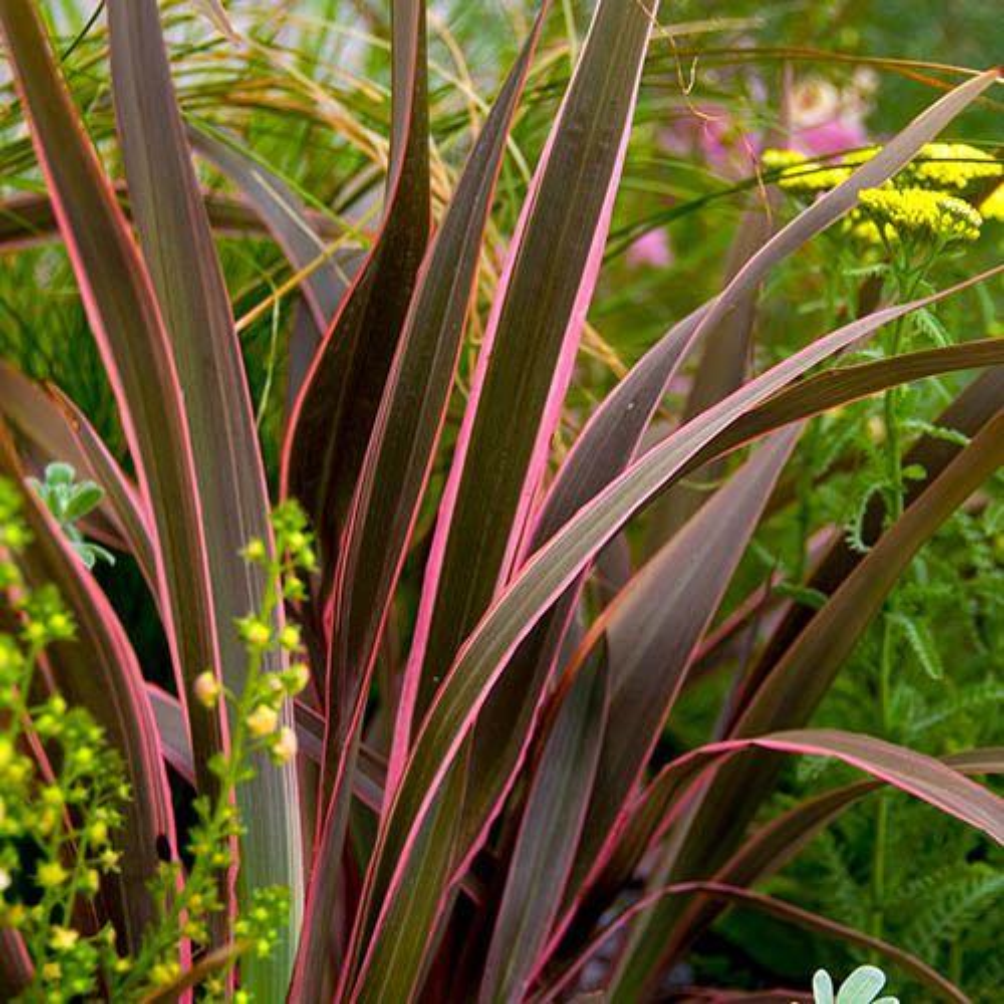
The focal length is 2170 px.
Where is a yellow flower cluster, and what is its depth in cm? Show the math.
Position in the image: (906, 191)
Edges: (764, 165), (1002, 199)
Span in pixels = √((1002 - 764)² + (199 - 165)²) = 240 px
True span ≈ 15.5 cm
Depth = focal length · true span / span in pixels = 2170 · 15.5 / 240 = 140.1 cm
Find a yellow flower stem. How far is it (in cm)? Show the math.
Position in the image: (896, 511)
Edges: (872, 932), (908, 245)
Span in pixels = √((908 - 872)² + (932 - 245)²) = 688 px
True span ≈ 44.3 cm
Depth = focal length · true span / span in pixels = 2170 · 44.3 / 688 = 139.7 cm
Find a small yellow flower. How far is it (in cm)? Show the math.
Position in the image: (922, 213)
Edges: (860, 199), (980, 223)
Span in pixels = √((980 - 860)² + (223 - 199)²) = 122 px
True span ≈ 7.6 cm
Depth = focal length · true span / span in pixels = 2170 · 7.6 / 122 = 135.2 cm
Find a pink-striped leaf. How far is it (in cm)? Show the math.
Position in the image: (545, 593)
Edges: (370, 894), (936, 298)
Span in pixels = √((936 - 370)² + (894 - 298)²) = 822 px
True span ≈ 46.2 cm
Depth = focal length · true span / span in pixels = 2170 · 46.2 / 822 = 122.0 cm
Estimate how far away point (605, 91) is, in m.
1.312
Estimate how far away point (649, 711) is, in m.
1.453
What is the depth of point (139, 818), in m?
1.218
